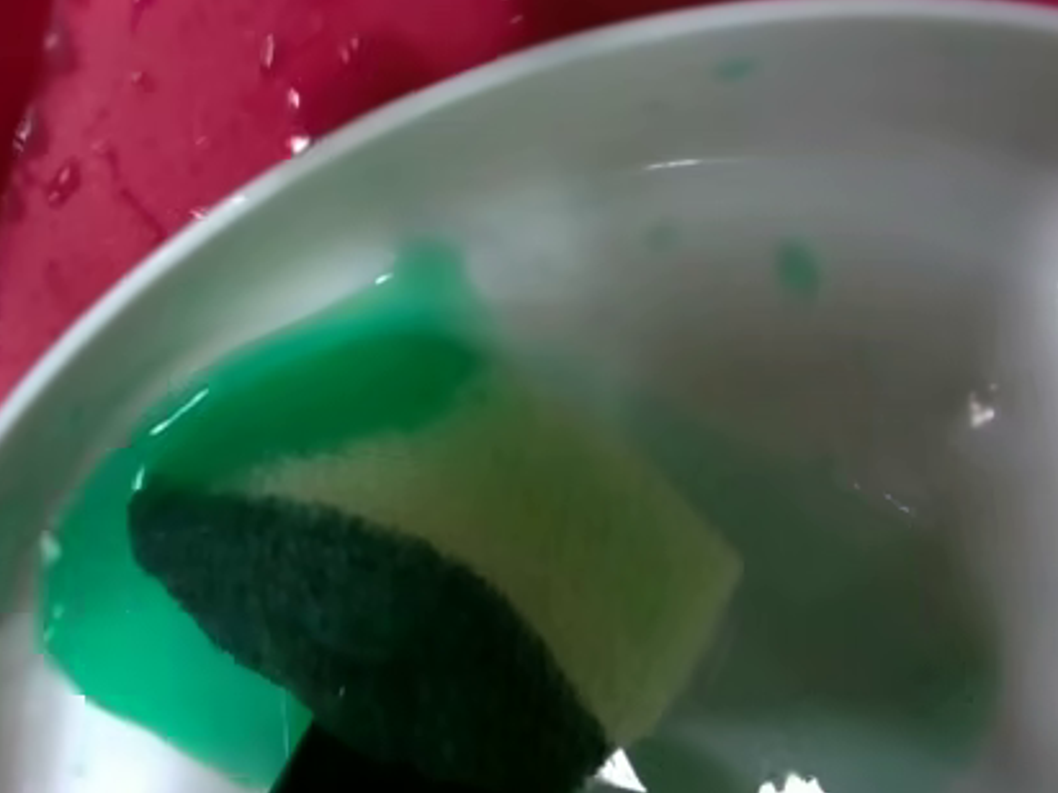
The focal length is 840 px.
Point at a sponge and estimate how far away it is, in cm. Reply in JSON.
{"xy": [446, 562], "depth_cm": 8.4}
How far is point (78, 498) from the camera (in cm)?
8.6
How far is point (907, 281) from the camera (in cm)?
8.8
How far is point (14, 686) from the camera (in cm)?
9.2
